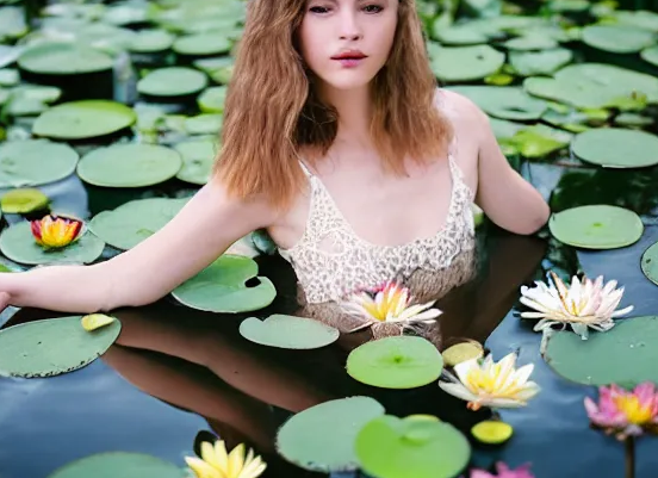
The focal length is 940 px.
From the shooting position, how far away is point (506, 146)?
8.70ft

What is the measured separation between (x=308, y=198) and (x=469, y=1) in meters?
2.28

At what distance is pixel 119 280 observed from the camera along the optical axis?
1947 millimetres

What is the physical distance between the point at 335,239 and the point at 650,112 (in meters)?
1.41

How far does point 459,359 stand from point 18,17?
2.78 metres

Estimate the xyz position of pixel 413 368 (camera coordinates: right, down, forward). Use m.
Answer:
(0.15, 0.24, 1.72)

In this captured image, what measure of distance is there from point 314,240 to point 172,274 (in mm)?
306

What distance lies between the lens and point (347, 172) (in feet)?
6.46

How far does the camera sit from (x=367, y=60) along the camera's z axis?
178cm

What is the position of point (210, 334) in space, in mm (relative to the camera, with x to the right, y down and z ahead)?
(-252, 202, 1997)

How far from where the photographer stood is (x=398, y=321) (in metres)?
1.80

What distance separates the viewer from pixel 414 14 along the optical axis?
1.89 meters

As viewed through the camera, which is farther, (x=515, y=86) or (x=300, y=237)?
(x=515, y=86)

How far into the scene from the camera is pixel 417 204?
6.56ft

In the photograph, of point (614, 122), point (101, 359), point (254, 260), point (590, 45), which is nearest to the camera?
point (101, 359)

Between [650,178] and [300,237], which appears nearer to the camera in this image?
[300,237]

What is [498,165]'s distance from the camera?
2.16 m

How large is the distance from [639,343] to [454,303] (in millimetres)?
432

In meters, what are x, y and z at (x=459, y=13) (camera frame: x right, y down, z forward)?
(0.53, -0.92, 3.85)

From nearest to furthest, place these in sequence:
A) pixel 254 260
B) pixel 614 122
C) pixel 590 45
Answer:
1. pixel 254 260
2. pixel 614 122
3. pixel 590 45

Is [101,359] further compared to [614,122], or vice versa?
[614,122]

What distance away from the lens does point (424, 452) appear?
149 cm

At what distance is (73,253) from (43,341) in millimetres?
383
